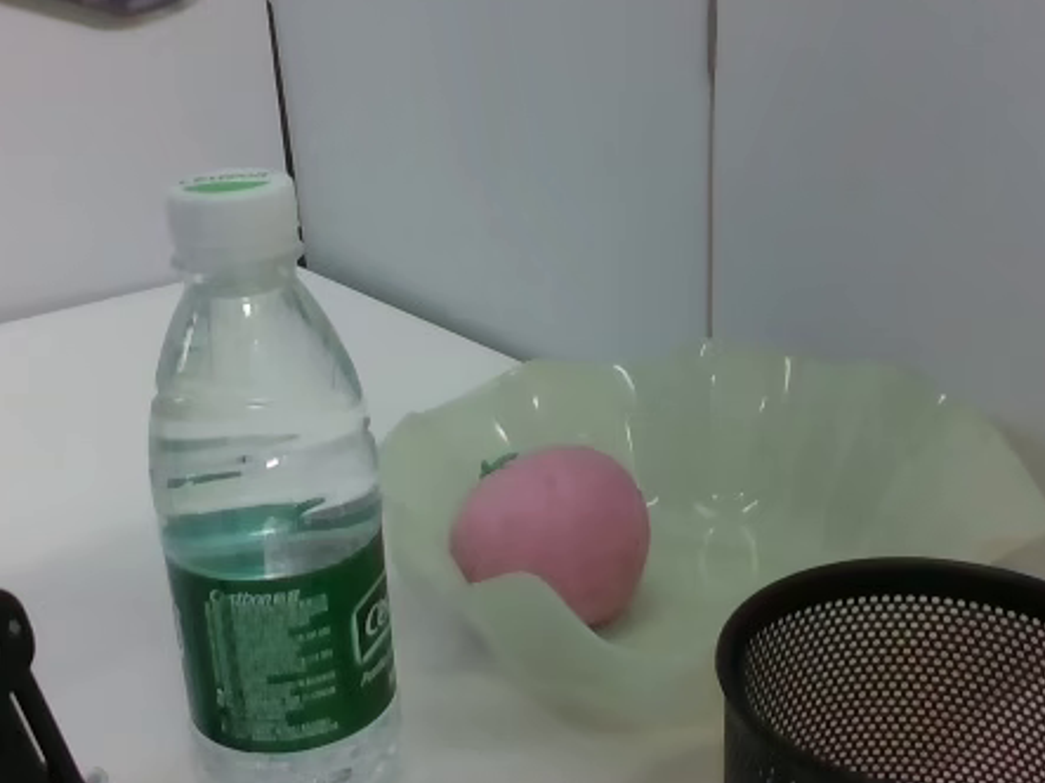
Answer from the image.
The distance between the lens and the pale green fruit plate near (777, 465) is 21.2 inches.
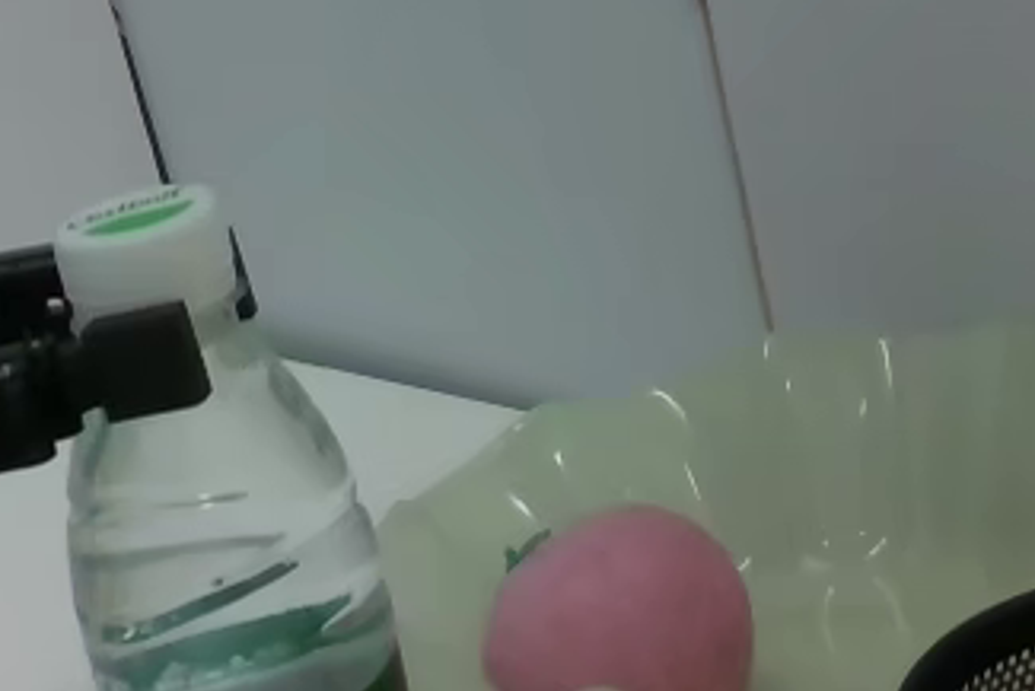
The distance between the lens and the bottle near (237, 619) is 14.2 inches.
